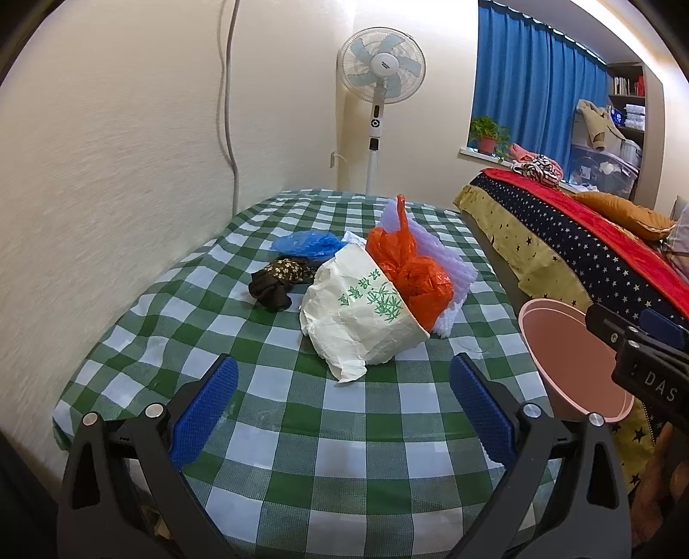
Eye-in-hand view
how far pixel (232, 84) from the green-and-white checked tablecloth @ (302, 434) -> 50.4 cm
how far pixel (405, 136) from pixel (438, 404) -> 160.1 cm
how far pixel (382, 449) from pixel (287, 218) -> 43.5 cm
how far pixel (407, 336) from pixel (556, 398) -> 19.9 cm
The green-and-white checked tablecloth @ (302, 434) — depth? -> 16.3 cm
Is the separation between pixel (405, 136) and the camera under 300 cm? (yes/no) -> yes
